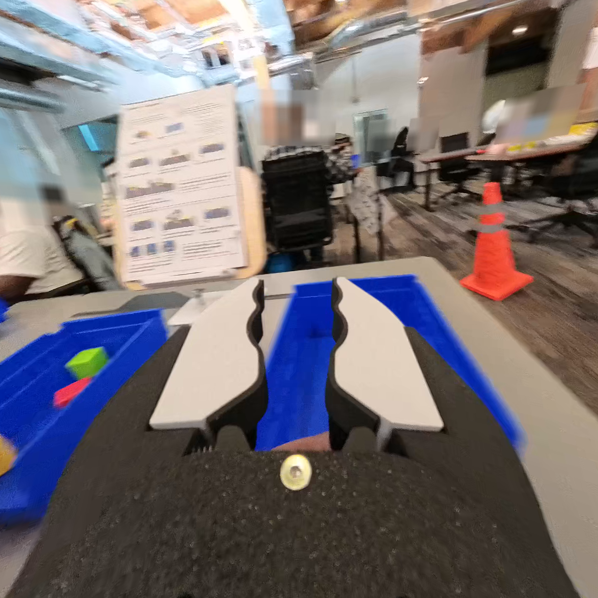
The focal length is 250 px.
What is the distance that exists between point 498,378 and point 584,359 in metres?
1.336

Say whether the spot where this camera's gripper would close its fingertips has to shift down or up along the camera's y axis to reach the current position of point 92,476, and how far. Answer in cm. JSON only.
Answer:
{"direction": "down", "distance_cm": 4.6}

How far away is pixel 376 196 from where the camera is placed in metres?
2.255

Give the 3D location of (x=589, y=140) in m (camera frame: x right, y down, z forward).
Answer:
(2.077, -1.137, 1.794)

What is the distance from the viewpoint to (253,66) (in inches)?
168.05

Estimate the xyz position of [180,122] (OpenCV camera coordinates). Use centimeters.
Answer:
(-26.6, -39.6, 56.3)

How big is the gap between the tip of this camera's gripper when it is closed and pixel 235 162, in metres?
0.489

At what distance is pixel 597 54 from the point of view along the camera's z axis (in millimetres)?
3373

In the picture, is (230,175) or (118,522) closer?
(118,522)

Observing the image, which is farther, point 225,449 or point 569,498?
point 569,498

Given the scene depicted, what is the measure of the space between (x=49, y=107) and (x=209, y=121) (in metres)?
6.502

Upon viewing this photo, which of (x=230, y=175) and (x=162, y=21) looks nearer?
(x=230, y=175)

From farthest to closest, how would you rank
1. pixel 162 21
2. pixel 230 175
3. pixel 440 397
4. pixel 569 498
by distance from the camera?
1. pixel 162 21
2. pixel 230 175
3. pixel 569 498
4. pixel 440 397

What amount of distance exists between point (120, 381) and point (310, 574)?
41.7 centimetres

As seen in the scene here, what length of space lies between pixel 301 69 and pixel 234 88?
5426 mm

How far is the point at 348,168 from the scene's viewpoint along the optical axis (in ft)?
6.132

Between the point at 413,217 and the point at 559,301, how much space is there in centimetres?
251.2

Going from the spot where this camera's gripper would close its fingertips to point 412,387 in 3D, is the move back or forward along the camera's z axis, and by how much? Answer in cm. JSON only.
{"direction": "back", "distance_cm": 7.3}

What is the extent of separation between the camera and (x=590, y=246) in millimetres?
2042

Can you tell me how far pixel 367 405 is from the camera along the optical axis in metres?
0.066

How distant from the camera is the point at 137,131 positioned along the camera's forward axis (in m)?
0.579

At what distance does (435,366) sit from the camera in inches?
3.04

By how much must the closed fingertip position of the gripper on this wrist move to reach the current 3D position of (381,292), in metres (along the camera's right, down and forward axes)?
(0.143, -0.001, 0.291)

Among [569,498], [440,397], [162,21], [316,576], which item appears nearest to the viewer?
[316,576]

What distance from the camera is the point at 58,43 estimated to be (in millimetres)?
3389

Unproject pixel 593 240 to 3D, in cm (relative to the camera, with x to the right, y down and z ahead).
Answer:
(240.7, -48.0, 205.3)

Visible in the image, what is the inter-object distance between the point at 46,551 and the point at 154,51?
5953mm
